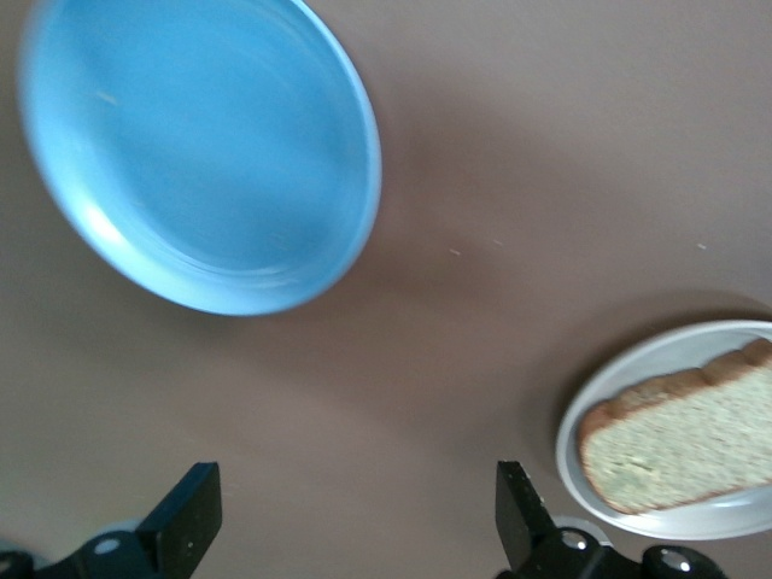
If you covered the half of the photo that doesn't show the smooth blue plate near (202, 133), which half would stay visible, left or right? Left
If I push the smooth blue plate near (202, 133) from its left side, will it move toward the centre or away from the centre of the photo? Toward the centre
